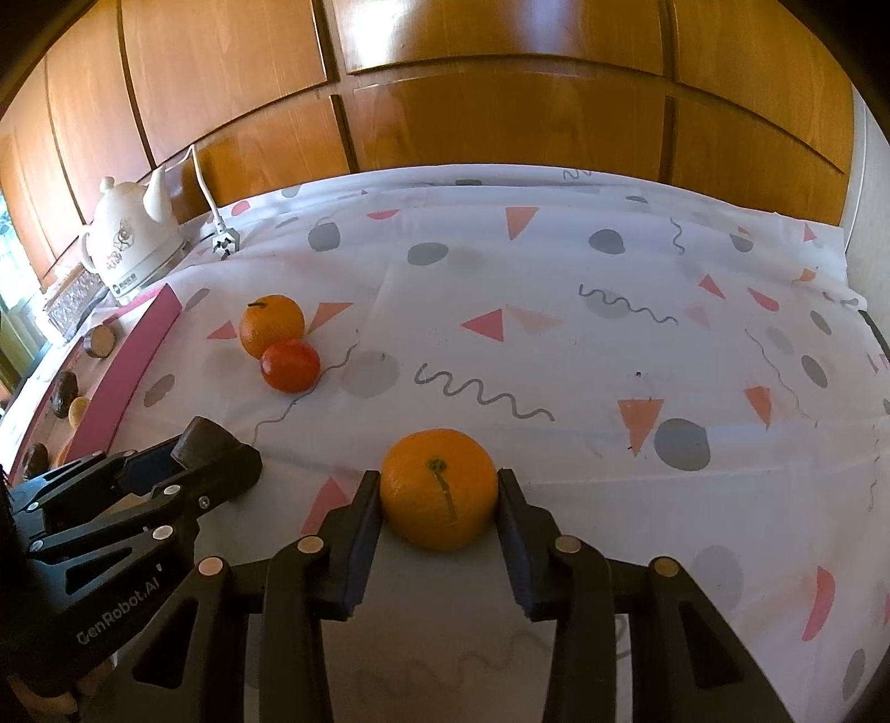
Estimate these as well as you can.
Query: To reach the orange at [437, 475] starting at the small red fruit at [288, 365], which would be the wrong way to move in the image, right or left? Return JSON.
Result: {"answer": "left"}
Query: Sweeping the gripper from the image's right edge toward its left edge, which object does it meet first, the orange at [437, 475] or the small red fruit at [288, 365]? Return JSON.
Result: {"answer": "the orange"}
